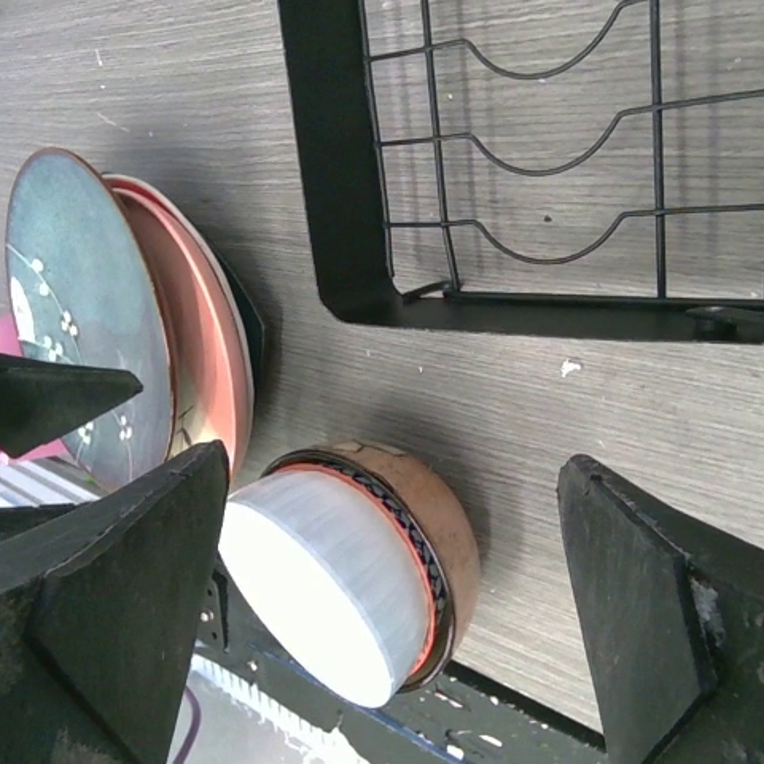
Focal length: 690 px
Operator: Left or right of the claw is the dark teal speckled plate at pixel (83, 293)? Reply in plain English.
Robot: The lateral correction needed for the dark teal speckled plate is to the left.
Operator: Fingertips to the dish rack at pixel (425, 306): how far (cm)? Reply in plain English.
Robot: The distance separating the dish rack from the fingertips is 15.6 cm.
Operator: The dark teal speckled plate: still ahead of the fingertips after they advance 40 cm in the direction they face? Reply YES or NO.
Robot: NO
